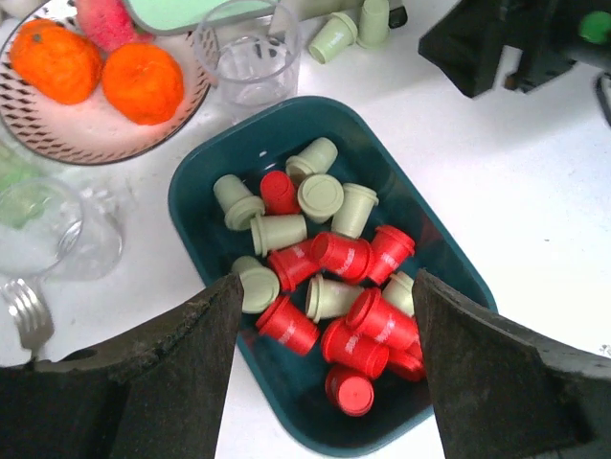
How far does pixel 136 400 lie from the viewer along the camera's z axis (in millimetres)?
72

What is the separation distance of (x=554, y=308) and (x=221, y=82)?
1.073 feet

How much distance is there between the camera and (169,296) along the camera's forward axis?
31.7 centimetres

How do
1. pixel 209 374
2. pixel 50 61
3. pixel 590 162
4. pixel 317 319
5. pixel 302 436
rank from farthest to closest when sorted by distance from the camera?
pixel 590 162
pixel 50 61
pixel 317 319
pixel 302 436
pixel 209 374

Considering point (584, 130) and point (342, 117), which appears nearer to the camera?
point (342, 117)

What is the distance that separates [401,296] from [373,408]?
0.086 metres

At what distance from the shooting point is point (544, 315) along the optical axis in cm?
31.0

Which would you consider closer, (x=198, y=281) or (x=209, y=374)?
(x=209, y=374)

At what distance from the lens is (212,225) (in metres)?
0.327

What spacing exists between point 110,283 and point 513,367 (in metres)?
0.323

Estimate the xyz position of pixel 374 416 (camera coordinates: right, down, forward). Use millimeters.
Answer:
(50, 134, 267)

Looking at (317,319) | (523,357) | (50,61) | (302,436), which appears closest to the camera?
(523,357)

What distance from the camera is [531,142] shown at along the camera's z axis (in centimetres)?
35.5

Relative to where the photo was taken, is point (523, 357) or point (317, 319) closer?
point (523, 357)

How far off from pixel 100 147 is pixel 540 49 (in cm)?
35.5

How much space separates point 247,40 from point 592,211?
0.348 meters

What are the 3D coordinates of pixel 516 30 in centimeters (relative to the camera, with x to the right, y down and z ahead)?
(12.7, -12.0, 22.4)

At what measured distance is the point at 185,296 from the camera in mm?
317

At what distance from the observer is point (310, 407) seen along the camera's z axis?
285mm

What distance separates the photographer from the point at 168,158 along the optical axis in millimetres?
354

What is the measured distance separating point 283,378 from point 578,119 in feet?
1.203

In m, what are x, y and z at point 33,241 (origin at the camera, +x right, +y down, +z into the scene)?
(-0.220, 0.010, 0.299)

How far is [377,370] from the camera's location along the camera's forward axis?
0.270m
